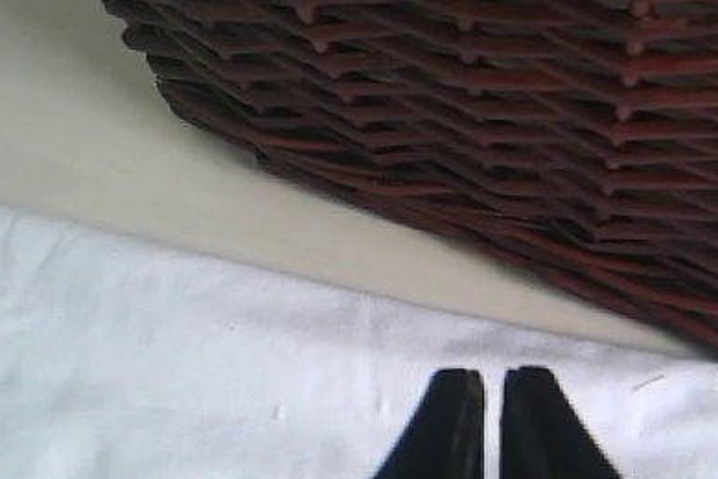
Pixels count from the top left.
In this camera frame, is the wicker basket at pixel (602, 54) above or below where the gripper is pointing, i.e. should it move up or down?
=> Move up in the image.
What's the distance from my viewpoint to the wicker basket at pixel (602, 54)? Report lengths in millimeters.
=> 191 mm.
In which lateral direction, left or right, does the wicker basket at pixel (602, 54) sit relative to the gripper?
=> My answer: right.
